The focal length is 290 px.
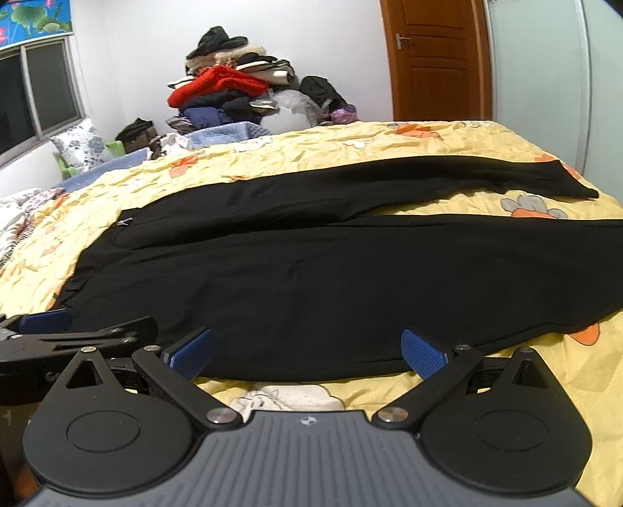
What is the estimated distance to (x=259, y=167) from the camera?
534mm

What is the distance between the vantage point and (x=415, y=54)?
1.862m

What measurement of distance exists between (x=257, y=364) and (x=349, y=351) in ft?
0.208

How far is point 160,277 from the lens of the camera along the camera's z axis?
0.963 ft

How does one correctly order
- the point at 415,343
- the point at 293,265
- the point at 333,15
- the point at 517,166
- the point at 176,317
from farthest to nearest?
the point at 333,15 > the point at 517,166 > the point at 293,265 > the point at 176,317 > the point at 415,343

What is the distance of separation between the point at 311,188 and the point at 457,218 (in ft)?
0.658

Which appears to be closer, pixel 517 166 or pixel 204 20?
pixel 517 166

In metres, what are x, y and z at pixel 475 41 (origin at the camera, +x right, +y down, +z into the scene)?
(1.437, -1.887, 1.650)

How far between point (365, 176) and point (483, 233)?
19.3 centimetres

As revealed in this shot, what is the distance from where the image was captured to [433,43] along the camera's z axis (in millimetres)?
1768

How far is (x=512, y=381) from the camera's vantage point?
2.40 inches

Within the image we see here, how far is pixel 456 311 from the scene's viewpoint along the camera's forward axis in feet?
0.643

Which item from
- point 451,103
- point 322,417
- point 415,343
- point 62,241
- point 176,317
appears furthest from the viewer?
point 451,103

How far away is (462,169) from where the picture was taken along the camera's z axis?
14.10 inches

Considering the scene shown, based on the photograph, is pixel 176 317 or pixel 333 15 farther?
pixel 333 15

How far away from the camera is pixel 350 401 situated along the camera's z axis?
0.159 m

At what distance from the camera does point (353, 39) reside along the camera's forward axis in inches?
74.54

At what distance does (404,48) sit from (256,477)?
2.672 meters

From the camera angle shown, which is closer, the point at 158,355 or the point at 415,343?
the point at 158,355

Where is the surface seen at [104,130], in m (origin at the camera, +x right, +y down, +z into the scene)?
(-2.040, -1.314, 2.193)

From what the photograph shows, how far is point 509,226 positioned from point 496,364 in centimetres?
24.1

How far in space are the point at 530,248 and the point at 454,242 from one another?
0.082 m

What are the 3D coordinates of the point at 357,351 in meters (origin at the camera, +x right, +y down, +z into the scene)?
(0.033, 0.060, 0.189)
